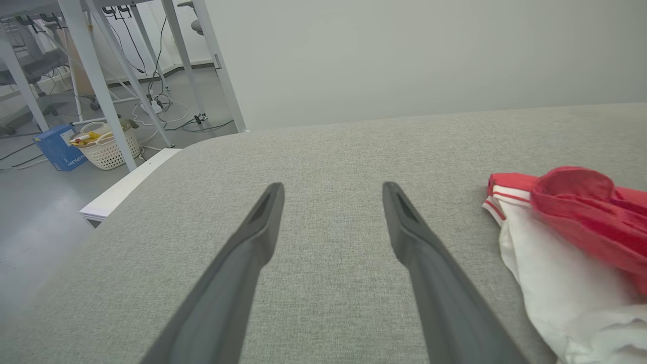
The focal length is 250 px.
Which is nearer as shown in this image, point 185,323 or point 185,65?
point 185,323

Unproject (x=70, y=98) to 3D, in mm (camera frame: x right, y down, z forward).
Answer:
(-2377, -691, 2194)

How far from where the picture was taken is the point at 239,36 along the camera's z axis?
0.589 metres

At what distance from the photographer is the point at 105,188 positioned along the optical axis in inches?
44.18

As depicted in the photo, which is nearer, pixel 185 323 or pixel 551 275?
pixel 185 323

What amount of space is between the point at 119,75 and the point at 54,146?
1740mm

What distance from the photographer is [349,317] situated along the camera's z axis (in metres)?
0.176

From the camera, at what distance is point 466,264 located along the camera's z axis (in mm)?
191

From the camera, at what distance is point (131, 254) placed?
25.2 centimetres

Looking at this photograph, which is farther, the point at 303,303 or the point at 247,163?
the point at 247,163

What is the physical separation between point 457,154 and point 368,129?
0.470 ft

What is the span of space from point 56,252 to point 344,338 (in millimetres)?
1204

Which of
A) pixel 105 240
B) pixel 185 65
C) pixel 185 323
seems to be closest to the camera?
pixel 185 323

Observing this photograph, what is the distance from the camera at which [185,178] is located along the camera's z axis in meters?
0.359

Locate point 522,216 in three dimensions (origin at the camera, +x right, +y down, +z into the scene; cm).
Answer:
(16.6, 3.6, 20.1)

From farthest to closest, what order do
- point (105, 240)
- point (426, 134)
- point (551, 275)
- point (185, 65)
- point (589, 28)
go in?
point (185, 65) → point (589, 28) → point (426, 134) → point (105, 240) → point (551, 275)

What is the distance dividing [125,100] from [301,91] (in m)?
2.377

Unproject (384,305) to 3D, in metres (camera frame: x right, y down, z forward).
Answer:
(0.045, 0.097, 0.178)

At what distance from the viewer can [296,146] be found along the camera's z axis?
379 mm

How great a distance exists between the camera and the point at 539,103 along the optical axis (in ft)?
1.966

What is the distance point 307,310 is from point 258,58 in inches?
23.74

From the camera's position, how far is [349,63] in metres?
0.599
